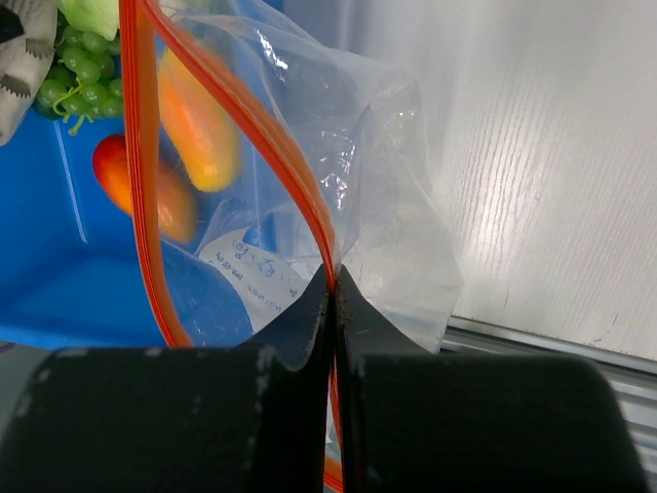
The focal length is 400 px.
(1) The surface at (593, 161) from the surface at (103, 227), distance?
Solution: It's about 47.6 centimetres.
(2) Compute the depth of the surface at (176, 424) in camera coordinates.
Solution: Its depth is about 3.1 centimetres.
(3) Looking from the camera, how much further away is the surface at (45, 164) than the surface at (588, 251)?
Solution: It's 5.8 centimetres farther away.
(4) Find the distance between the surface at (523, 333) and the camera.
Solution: About 37.7 centimetres.
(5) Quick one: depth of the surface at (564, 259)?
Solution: It's 34.8 centimetres away.
